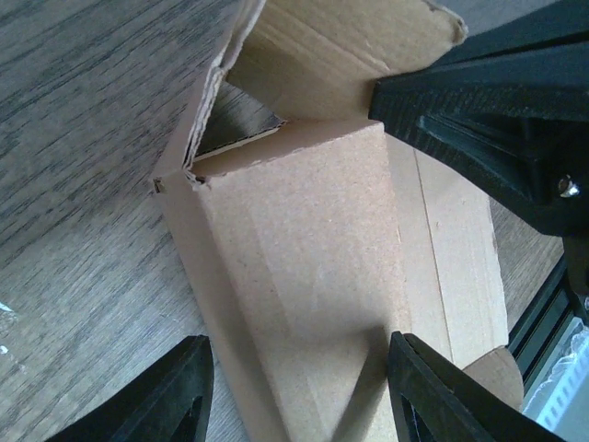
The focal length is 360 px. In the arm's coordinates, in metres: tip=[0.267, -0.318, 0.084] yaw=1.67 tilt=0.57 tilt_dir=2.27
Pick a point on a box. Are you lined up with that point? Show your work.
Box: pixel (326, 238)
Spot straight below the gripper: (300, 355)
Gap right in the picture ≈ -0.002 m
Gap up in the picture ≈ 0.033 m
Picture right, in the arm's axes = (cos(yaw), sin(yaw)) = (cos(1.67), sin(1.67)) = (-0.099, 0.995)
Picture up, in the arm's axes = (-sin(yaw), cos(yaw)) = (-0.995, -0.099)
Move = gap right × picture right + gap up × picture up = -0.002 × (-0.099, 0.995) + 0.033 × (-0.995, -0.099) = (-0.033, -0.005) m
Target = tip + move = (0.267, -0.318) + (-0.033, -0.005) = (0.234, -0.323) m
Distance to move = √((-0.033)² + (-0.005)²) = 0.033 m
Lined up (within 0.02 m)? 0.033 ≥ 0.02, so no
